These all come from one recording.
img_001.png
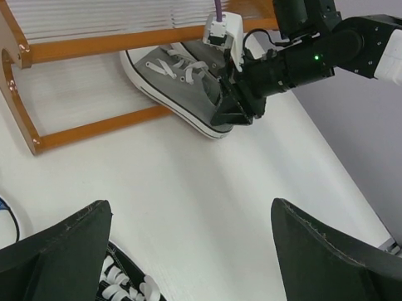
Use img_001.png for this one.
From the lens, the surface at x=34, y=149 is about 44.5 centimeters away.
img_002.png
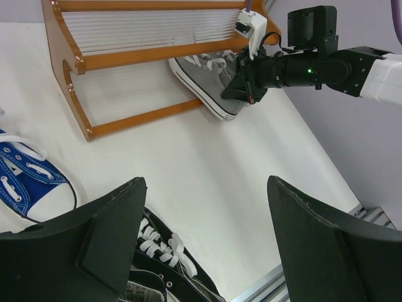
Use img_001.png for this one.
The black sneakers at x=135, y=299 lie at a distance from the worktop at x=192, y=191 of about 22.3 centimeters.
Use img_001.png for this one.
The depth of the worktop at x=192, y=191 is 54.7 centimeters.
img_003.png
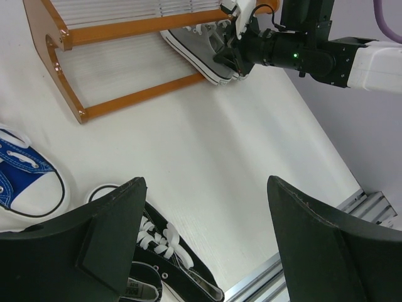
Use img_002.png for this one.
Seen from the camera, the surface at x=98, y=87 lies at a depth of 53.4 centimeters.
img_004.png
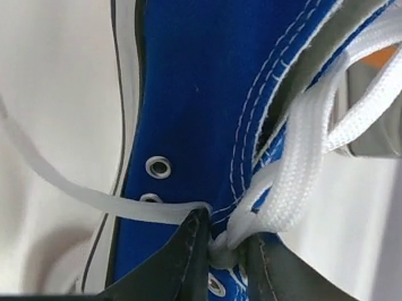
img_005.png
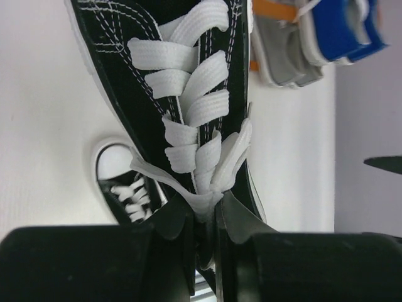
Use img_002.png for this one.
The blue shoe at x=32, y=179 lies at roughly 36.3 centimeters from the camera.
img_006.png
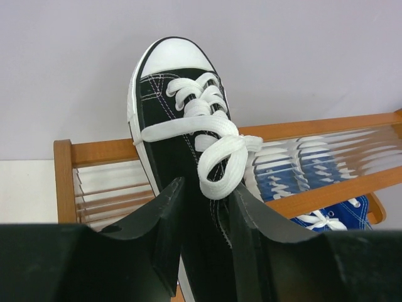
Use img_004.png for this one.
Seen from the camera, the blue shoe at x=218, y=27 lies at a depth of 12.9 centimeters.
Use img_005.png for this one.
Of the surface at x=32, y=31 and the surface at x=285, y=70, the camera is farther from the surface at x=285, y=70.
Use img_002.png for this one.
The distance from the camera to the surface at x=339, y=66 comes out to 35.4 centimeters.
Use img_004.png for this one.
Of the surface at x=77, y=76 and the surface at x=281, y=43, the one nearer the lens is the surface at x=281, y=43.
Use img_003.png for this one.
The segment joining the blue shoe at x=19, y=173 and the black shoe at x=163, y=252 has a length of 23.0 centimeters.
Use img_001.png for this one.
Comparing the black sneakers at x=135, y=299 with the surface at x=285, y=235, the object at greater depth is the black sneakers at x=135, y=299.
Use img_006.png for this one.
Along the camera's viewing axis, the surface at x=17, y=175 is 43.9 centimeters out.
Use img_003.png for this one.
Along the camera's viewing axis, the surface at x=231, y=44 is 44.7 centimeters out.
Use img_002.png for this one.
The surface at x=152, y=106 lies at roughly 56.5 centimeters from the camera.
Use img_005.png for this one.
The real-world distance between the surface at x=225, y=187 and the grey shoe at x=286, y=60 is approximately 44.6 centimeters.
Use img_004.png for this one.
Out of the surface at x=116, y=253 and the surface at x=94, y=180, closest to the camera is the surface at x=116, y=253.
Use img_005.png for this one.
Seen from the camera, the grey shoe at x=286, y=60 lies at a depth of 48.2 centimeters.
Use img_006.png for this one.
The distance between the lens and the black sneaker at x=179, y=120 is 15.4 centimeters.
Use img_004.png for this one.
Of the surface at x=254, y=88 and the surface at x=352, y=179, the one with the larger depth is the surface at x=352, y=179.
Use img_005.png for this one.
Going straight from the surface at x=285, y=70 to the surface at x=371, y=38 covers 14.6 centimeters.
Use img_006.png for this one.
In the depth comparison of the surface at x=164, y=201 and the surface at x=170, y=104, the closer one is the surface at x=164, y=201.
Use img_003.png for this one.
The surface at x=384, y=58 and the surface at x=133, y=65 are 45.5 centimeters apart.
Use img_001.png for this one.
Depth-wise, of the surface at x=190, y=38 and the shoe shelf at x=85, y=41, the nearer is the shoe shelf at x=85, y=41.
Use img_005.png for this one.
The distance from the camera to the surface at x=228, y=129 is 11.5 centimeters.
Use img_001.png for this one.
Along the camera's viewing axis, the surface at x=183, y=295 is 45.1 centimeters out.
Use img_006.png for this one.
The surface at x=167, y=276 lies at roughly 8.0 centimeters from the camera.
